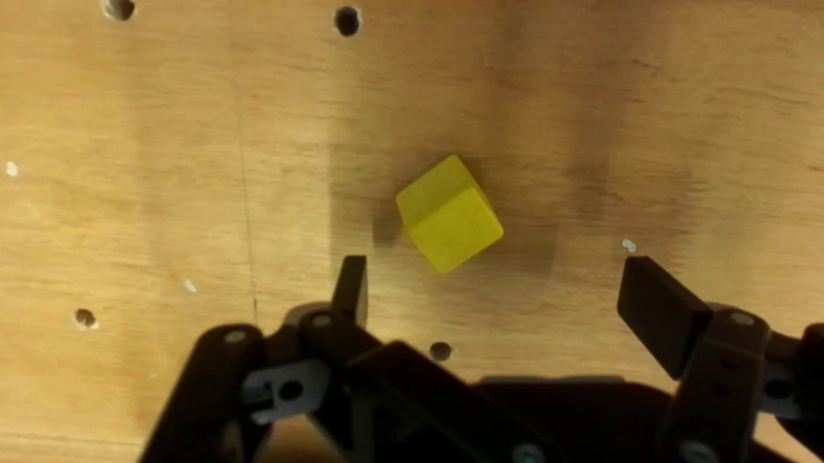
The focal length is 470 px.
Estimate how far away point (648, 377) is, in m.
0.195
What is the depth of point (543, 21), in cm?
15.3
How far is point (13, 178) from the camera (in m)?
0.191
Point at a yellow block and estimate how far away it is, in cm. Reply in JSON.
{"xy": [447, 219], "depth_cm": 15.7}
